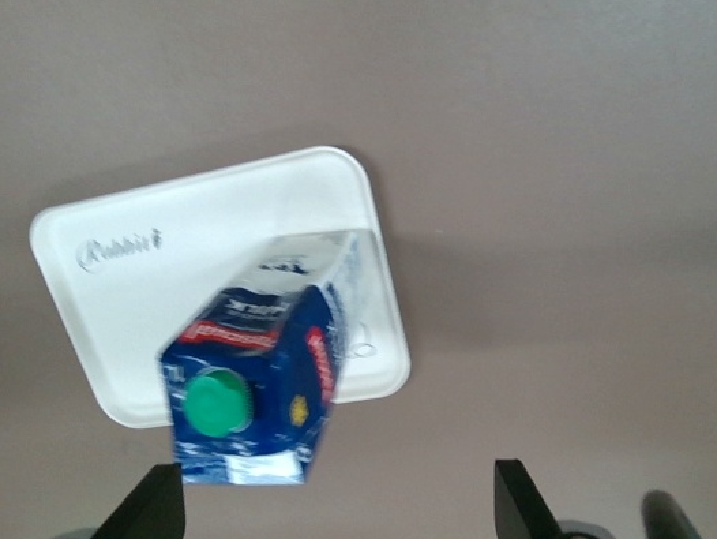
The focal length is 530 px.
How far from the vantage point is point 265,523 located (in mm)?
542

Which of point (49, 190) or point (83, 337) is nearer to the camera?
point (49, 190)

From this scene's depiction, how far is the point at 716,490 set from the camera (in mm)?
451

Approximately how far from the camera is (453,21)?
373 millimetres

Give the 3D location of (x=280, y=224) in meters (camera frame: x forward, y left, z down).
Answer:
(0.435, 0.064, -0.037)

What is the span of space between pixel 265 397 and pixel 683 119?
0.34 meters

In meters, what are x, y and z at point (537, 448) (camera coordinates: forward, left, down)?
(0.466, -0.161, 0.161)

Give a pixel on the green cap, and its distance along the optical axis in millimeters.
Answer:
[220,403], 252 millimeters

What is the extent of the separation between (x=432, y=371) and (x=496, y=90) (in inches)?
9.28

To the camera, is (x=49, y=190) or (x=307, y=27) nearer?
(x=307, y=27)

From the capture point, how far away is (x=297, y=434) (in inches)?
10.39

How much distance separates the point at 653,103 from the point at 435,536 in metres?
0.43

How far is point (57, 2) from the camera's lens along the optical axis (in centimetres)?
41.3

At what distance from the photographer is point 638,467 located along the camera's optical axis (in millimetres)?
456

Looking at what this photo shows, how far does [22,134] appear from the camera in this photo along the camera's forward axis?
0.45 m

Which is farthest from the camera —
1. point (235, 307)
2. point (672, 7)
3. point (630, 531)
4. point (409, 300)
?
point (630, 531)

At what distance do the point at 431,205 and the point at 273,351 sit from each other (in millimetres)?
204

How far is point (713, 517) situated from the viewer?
0.46m
